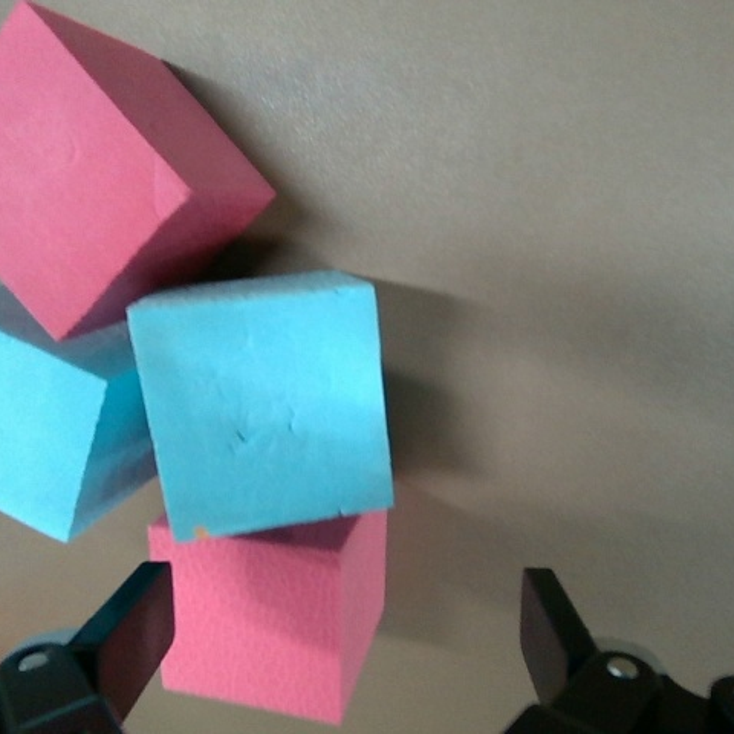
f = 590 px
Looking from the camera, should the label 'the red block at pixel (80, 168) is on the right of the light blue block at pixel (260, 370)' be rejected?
Yes

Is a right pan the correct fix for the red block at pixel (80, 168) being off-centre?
No

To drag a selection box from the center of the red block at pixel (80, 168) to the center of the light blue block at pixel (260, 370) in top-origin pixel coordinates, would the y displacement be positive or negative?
Positive

